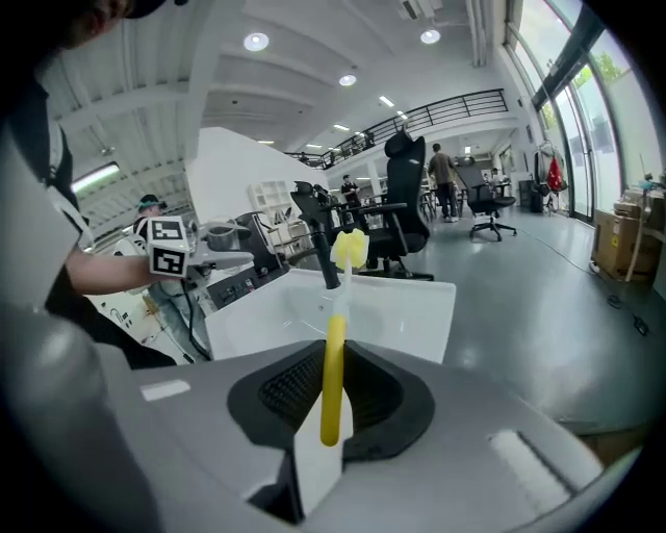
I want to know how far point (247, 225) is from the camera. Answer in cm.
It's about 228.7 centimetres away.
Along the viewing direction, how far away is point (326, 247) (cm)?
Close to 40.2 centimetres.
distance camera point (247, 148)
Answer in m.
I'd say 3.113 metres.
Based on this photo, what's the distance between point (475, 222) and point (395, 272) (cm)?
~263.6 centimetres
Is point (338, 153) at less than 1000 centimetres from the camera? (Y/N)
Y.
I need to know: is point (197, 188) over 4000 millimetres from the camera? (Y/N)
N.
